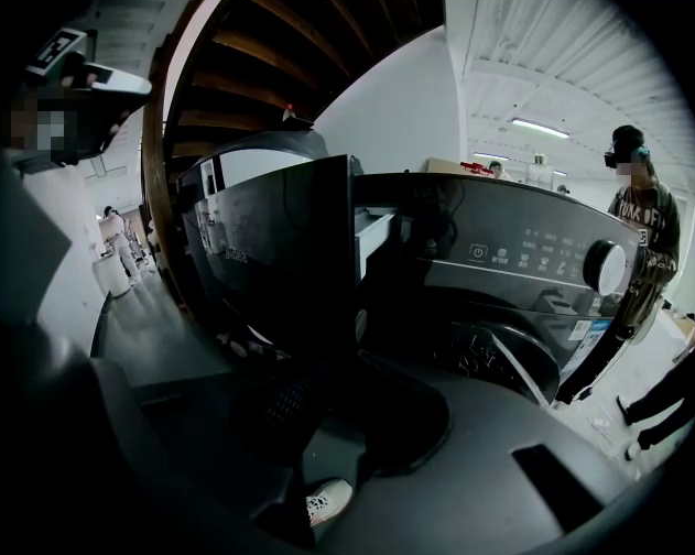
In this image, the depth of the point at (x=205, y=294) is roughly 0.709 m.
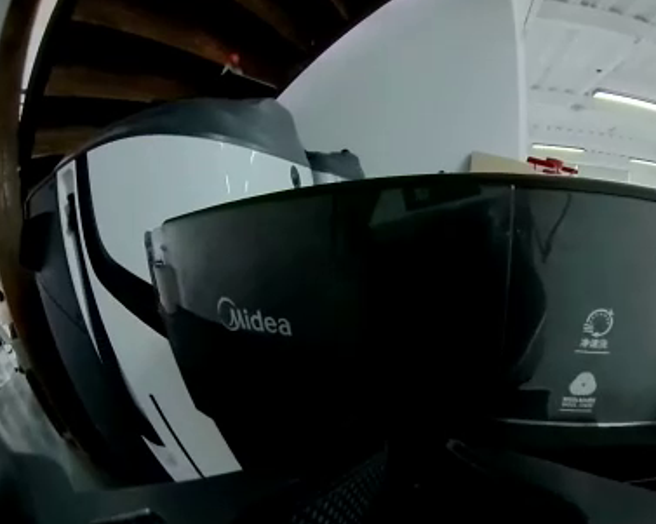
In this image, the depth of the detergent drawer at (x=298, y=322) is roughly 0.109 m.
